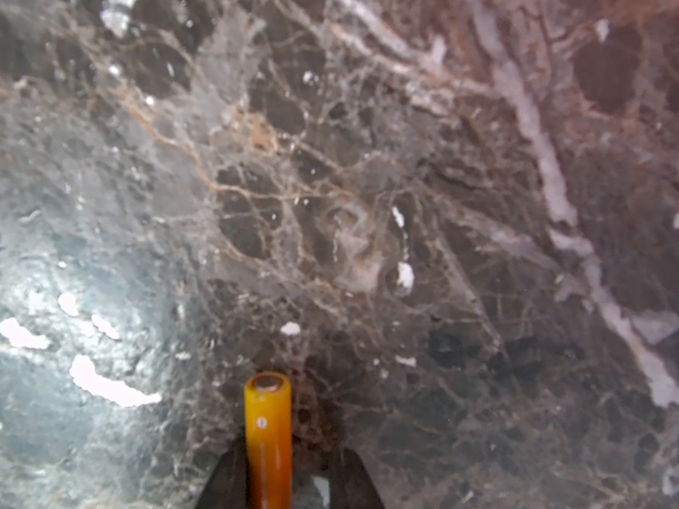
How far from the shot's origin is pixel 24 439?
8.4 cm

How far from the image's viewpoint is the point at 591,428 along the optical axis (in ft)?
0.371

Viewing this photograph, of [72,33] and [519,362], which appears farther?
[519,362]

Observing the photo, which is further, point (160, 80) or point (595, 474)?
point (595, 474)

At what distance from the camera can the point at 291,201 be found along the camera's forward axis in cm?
8.7

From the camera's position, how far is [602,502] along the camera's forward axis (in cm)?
11.8

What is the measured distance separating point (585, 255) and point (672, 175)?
1.03 inches

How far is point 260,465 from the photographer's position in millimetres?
85

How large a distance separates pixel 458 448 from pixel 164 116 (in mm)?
102

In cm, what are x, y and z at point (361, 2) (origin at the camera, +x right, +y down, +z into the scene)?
(0.4, -4.9, 8.2)

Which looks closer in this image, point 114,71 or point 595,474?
point 114,71

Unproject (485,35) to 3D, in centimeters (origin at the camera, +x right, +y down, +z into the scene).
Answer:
(3.0, -4.4, 8.9)

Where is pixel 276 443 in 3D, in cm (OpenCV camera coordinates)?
(-1.4, 3.8, 8.4)

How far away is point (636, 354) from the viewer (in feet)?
0.365

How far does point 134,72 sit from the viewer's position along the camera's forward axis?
0.247 ft

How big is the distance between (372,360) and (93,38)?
0.089 metres

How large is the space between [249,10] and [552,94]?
68 mm

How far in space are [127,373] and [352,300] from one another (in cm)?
5.4

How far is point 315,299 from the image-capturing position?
3.61 inches

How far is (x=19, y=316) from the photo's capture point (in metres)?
0.079
